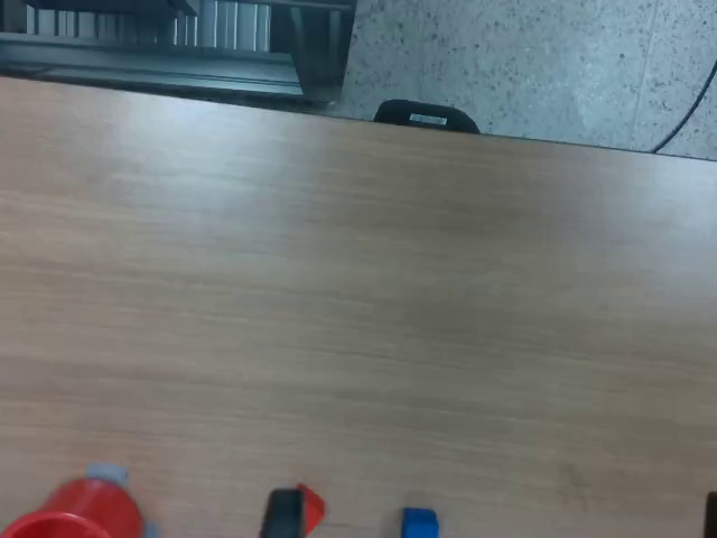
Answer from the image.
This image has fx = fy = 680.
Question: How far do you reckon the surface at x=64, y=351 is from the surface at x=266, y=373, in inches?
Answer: roughly 6.2 in

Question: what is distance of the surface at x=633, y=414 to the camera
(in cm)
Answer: Depth: 56.2 cm.

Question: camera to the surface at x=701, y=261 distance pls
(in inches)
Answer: Around 21.5 in.

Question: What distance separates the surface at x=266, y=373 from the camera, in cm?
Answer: About 54.6 cm from the camera.

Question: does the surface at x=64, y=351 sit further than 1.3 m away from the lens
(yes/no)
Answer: No.

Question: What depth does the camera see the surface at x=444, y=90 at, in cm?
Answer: Roughly 121.2 cm.

